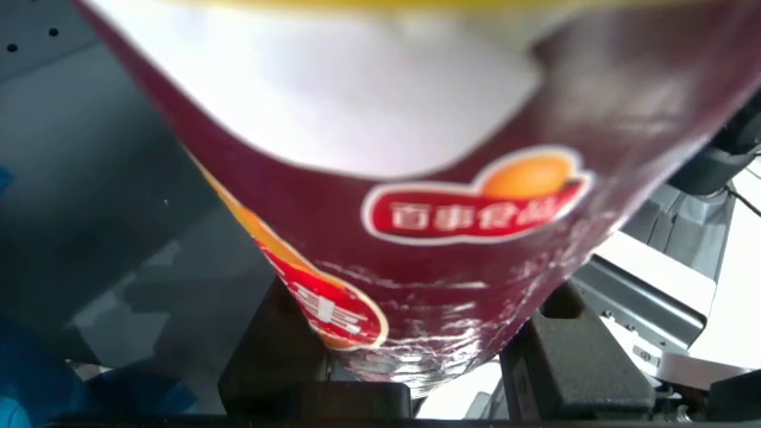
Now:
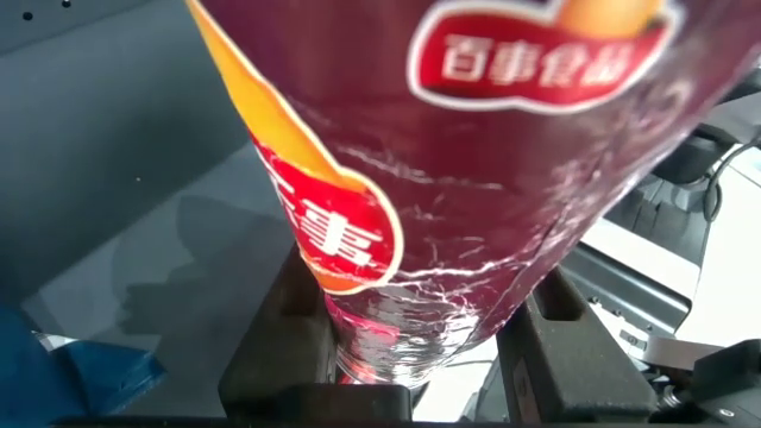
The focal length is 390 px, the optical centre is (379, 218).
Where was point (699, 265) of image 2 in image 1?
[715, 281]
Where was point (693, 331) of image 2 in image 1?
[708, 347]
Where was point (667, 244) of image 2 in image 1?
[683, 258]
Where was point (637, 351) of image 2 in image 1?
[650, 367]
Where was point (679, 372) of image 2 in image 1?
[693, 391]
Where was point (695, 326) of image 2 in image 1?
[709, 343]
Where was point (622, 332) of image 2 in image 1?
[635, 347]
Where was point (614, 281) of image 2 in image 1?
[628, 294]
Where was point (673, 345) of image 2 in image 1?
[687, 362]
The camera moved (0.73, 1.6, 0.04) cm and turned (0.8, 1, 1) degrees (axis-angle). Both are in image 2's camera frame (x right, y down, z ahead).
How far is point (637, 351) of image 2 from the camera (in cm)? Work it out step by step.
In image 1: (650, 367)
Lens distortion: small
With the camera's turn undone = (650, 367) rotated by (-0.8, -1, -1) degrees = (644, 367)
Parallax in y = 367 − 351 = 16 px
Pixels from centre = 367 − 218 = 149 px
Depth = (focal length × move down − pixels from centre × move ahead) ÷ parallax = (390 × 1.6 − 149 × 0.04) ÷ 16 = (624 − 5.96) ÷ 16 = 618.04 ÷ 16 = 38.6 cm
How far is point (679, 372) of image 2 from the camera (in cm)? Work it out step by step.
In image 1: (693, 391)
Lens distortion: small
With the camera's turn undone = (693, 391) rotated by (-0.8, -1, -1) degrees = (687, 390)
Parallax in y = 390 − 372 = 18 px
Pixels from centre = 390 − 218 = 172 px
Depth = (focal length × move down − pixels from centre × move ahead) ÷ parallax = (390 × 1.6 − 172 × 0.04) ÷ 18 = (624 − 6.88) ÷ 18 = 617.12 ÷ 18 = 34.3 cm
